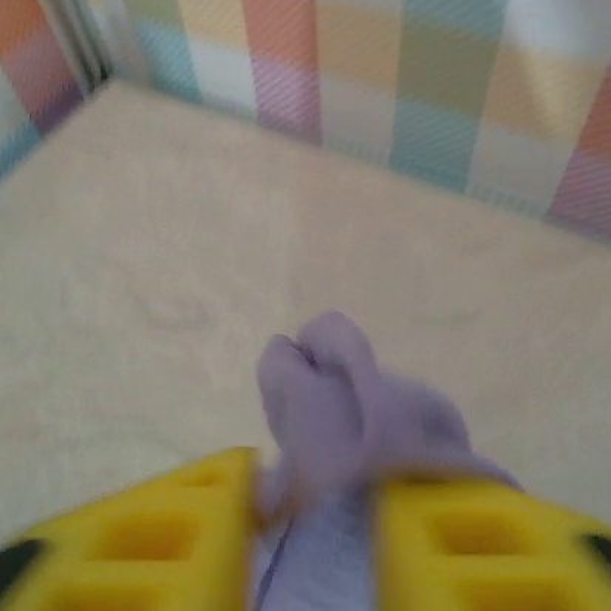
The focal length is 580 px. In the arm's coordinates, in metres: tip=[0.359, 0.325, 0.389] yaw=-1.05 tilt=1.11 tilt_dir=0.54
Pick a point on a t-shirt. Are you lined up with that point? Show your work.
T-shirt: at (330, 404)
Spot straight below the gripper: (310, 477)
Offset right in the picture ~ 0.004 m
Offset up in the picture ~ 0.011 m
Picture right, in the arm's axes = (cos(yaw), sin(yaw)) = (cos(-1.05), sin(-1.05)) = (0.498, -0.867)
Picture up, in the arm's axes = (-sin(yaw), cos(yaw)) = (0.867, 0.498)
Move = offset right * picture right + offset up * picture up = 0.004 * (0.498, -0.867) + 0.011 * (0.867, 0.498) = (0.012, 0.002) m
Target = tip + move = (0.359, 0.325) + (0.012, 0.002) = (0.371, 0.327) m
Distance to move = sqrt(0.012**2 + 0.002**2) = 0.012 m
Lined up (within 0.02 m)? 0.012 < 0.02, so yes
